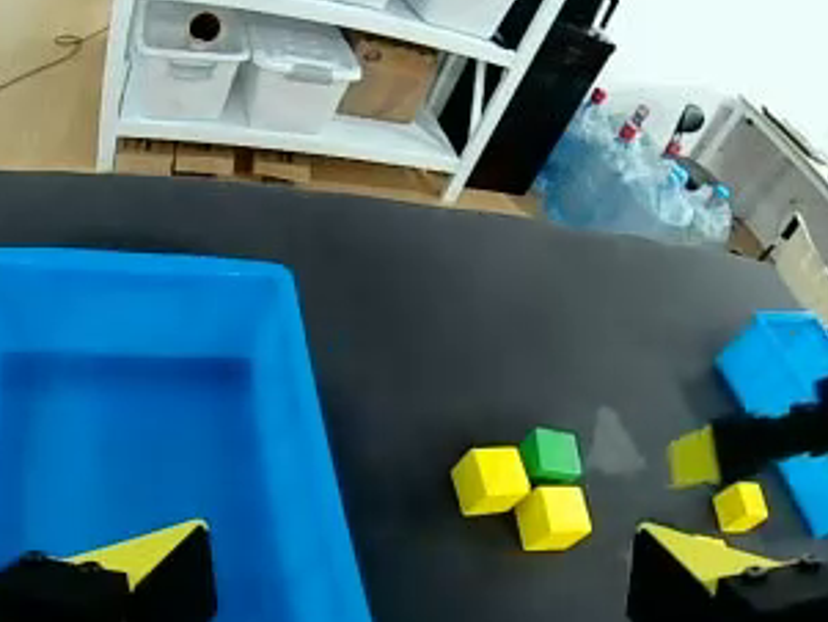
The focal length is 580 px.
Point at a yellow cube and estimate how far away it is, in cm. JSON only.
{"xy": [488, 474], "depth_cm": 31.4}
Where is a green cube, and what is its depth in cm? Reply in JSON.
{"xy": [548, 452], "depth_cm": 34.2}
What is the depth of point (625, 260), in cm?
61.0
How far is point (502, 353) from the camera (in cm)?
42.7
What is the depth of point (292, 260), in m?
0.404
